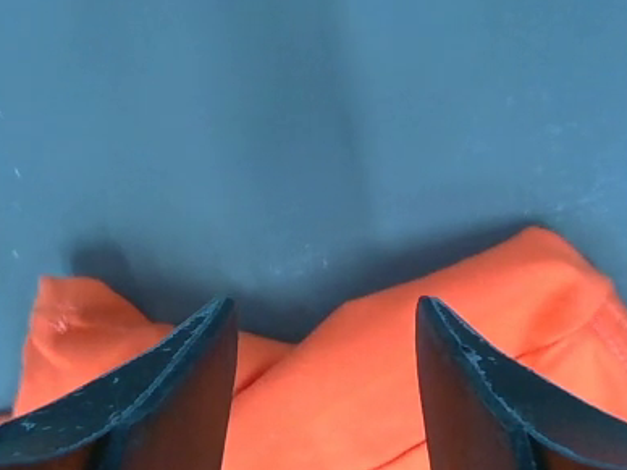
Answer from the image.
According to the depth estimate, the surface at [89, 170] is 19.3 cm from the camera.
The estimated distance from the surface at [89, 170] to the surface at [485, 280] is 12.2 cm.
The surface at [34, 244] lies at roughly 20.3 cm from the camera.
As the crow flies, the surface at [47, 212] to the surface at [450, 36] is 13.2 cm.
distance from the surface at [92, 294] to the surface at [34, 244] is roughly 2.8 cm
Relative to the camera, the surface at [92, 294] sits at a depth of 19.3 cm.
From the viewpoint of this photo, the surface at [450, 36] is 17.3 cm away.
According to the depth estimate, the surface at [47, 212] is 19.9 cm from the camera.
